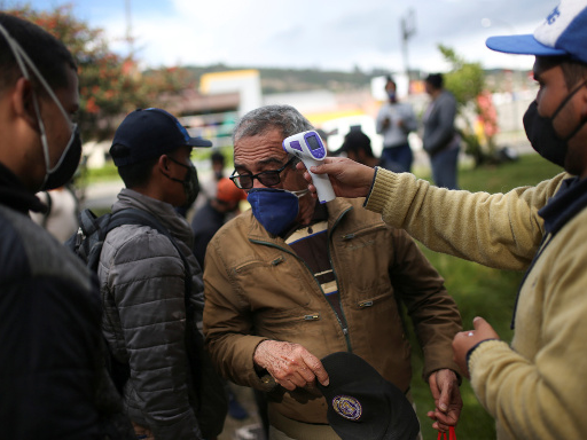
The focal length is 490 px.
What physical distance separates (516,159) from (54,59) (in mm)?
17664

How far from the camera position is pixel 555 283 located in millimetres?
1179

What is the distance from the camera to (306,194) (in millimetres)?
2211

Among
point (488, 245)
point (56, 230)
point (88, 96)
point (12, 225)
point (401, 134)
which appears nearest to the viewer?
point (12, 225)

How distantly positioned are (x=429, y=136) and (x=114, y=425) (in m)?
6.97

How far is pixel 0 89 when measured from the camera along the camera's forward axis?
3.77 ft

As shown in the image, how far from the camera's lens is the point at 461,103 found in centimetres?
1643

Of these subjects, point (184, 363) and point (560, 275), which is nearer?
point (560, 275)

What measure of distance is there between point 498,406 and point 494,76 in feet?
73.7

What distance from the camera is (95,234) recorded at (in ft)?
7.30

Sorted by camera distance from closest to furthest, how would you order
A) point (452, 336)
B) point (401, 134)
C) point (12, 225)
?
1. point (12, 225)
2. point (452, 336)
3. point (401, 134)

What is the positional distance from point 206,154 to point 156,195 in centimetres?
2058

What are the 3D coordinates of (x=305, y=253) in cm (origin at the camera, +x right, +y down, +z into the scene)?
(5, 15, 212)

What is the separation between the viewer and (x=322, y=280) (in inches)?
81.6

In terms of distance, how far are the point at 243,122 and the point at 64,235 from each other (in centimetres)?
343

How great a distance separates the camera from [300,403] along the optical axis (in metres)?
2.04

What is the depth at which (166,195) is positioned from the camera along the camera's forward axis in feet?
8.13

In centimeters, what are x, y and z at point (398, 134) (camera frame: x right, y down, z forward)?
(161, -131, 750)

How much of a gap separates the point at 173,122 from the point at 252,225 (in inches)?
30.2

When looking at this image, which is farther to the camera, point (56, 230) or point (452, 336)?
point (56, 230)

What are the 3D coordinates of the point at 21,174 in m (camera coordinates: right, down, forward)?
(-0.68, -0.11, 1.20)

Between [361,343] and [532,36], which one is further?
[361,343]

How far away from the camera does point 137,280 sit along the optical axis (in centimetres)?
193
